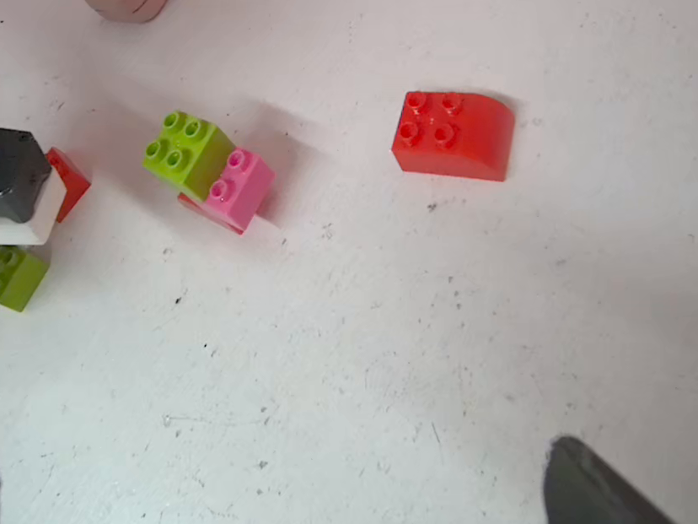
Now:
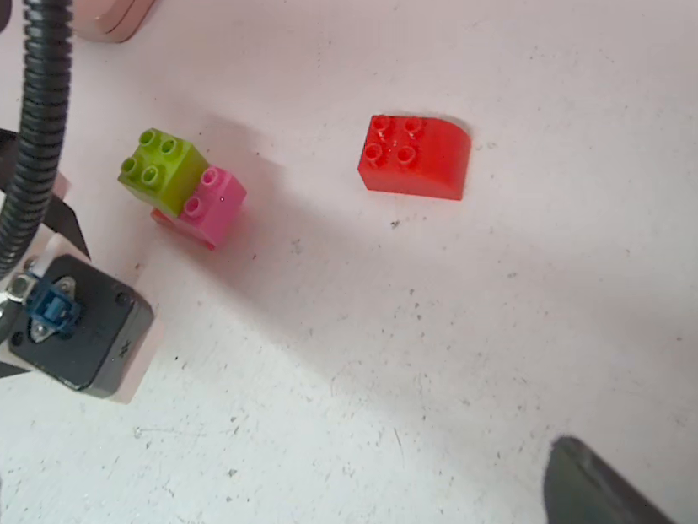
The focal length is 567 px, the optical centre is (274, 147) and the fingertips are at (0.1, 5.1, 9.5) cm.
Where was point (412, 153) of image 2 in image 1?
[450, 132]
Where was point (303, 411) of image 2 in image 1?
[336, 403]
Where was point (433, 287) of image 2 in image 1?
[474, 274]
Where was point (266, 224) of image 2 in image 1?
[296, 207]
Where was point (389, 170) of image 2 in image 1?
[425, 150]
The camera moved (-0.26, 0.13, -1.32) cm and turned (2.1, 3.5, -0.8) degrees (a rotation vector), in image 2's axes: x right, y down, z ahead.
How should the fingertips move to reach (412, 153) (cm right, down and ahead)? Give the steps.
In image 1: (450, 132)
Lens distortion: small
With the camera's turn undone = (450, 132) rotated by (-2.1, -3.5, 0.8) degrees = (413, 155)
Parallax in y = 155 − 153 = 2 px, too small to triangulate
Depth ≈ 27.2 cm
Right of the camera = (x − centre x) × depth ÷ focal length = (412 − 274) × 27.2 ÷ 567 = 6.6 cm
Down from the camera = (y − centre y) × depth ÷ focal length = (153 − 147) × 27.2 ÷ 567 = 0.3 cm
Offset = (right, down, depth) − fingertips = (6.6, 0.3, 27.2) − (0.1, 5.1, 9.5) = (6.5, -4.8, 17.7) cm
Between the fingers? no
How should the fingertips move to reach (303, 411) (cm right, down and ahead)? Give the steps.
In image 1: (336, 403)
Lens distortion: small, but non-square pixels can throw off triangulation
Depth ≈ 25.4 cm
Right of the camera ≈ 1.3 cm
Down from the camera ≈ 11.0 cm
Offset = (right, down, depth) − fingertips = (1.3, 11.0, 25.4) − (0.1, 5.1, 9.5) = (1.2, 5.9, 15.9) cm
Between the fingers? no
